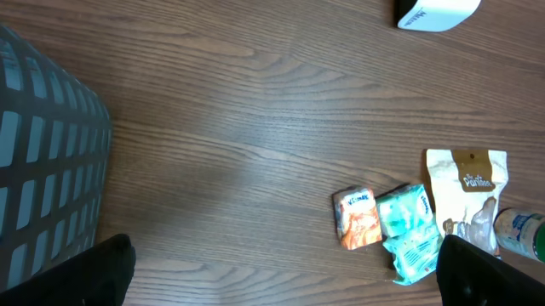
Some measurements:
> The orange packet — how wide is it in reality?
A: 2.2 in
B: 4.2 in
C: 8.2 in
A: 2.2 in
